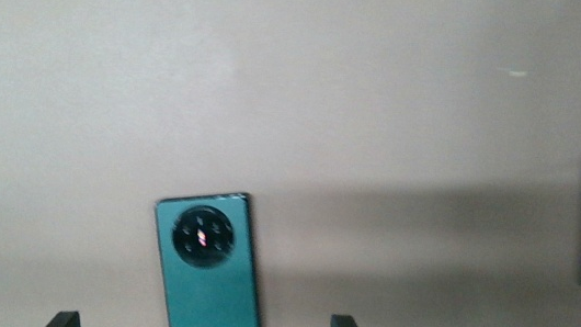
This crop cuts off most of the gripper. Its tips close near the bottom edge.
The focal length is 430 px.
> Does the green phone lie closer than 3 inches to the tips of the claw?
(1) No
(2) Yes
(1)
